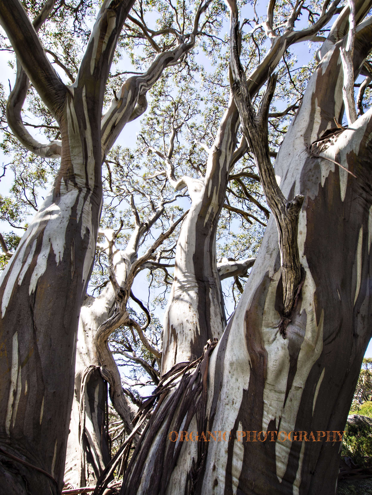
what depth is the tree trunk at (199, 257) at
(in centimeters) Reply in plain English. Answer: I'd say 335 centimeters.
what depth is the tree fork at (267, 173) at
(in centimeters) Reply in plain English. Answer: I'd say 148 centimeters.
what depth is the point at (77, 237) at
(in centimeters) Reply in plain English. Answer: I'd say 220 centimeters.
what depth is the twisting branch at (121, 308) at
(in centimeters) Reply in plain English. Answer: I'd say 342 centimeters.
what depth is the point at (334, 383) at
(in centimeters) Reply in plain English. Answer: I'd say 160 centimeters.
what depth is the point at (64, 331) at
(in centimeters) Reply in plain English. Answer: I'd say 193 centimeters.
